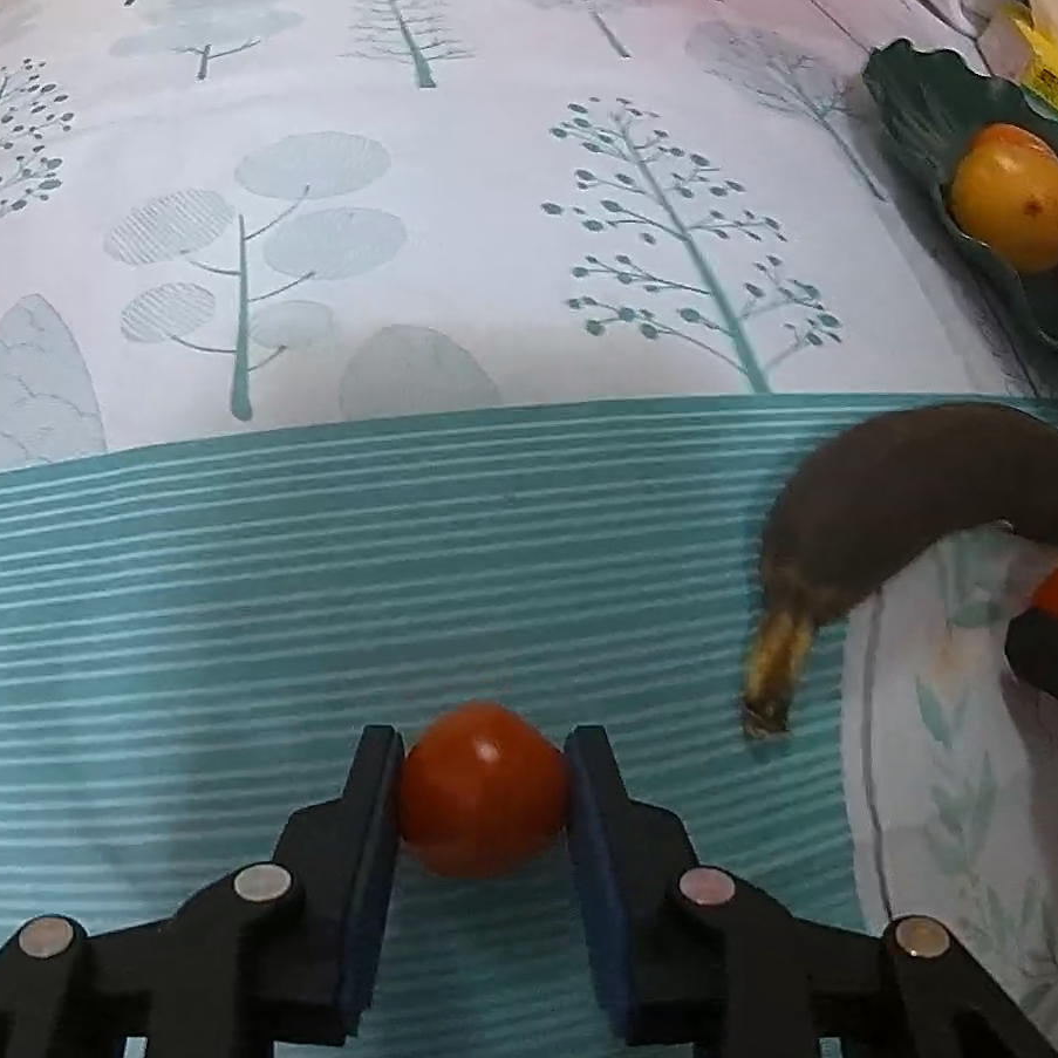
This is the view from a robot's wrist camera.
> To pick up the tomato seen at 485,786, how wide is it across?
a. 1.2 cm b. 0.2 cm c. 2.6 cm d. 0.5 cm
c.
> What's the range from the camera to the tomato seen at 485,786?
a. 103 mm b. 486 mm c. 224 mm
a.
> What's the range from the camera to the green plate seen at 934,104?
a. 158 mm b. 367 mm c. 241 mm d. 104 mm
c.
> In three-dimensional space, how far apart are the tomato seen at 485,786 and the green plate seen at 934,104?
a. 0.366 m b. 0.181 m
a.
